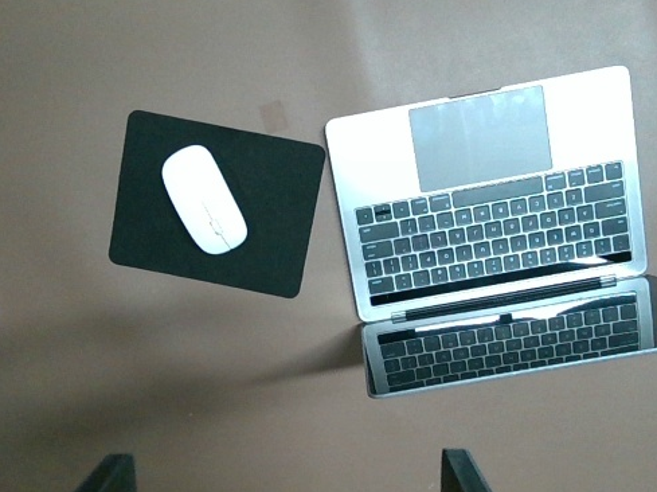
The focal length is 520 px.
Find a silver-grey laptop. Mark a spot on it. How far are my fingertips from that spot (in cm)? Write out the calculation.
Where the fingertips would meet: at (291, 463), depth ~ 16.4 cm
Silver-grey laptop: at (485, 203), depth ~ 52.7 cm
Forward = object depth - fingertip depth = 52.7 - 16.4 = 36.3 cm
Right of the fingertips ~ 17.4 cm
Down from the fingertips ~ -12.6 cm
Distance = sqrt(forward**2 + right**2 + down**2) = sqrt(36.3**2 + 17.4**2 + (-12.6)**2) = 42.2 cm
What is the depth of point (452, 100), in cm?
51.4
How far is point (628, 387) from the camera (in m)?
0.554
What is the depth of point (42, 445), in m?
0.589
